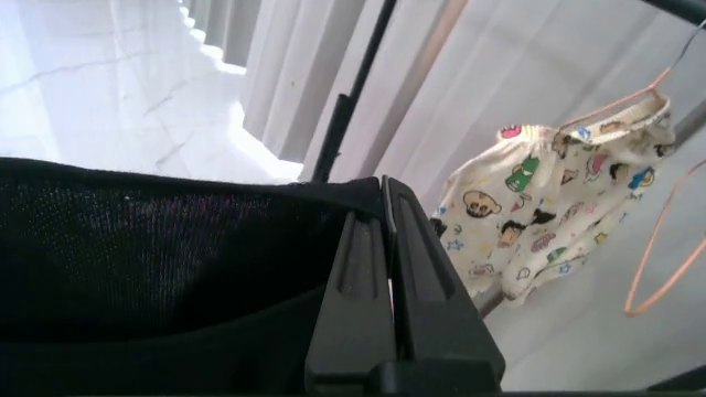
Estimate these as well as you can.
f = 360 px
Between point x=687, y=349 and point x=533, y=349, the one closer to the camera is point x=687, y=349.
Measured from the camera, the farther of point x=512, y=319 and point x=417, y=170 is point x=417, y=170.
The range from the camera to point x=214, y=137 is 155.0 cm.
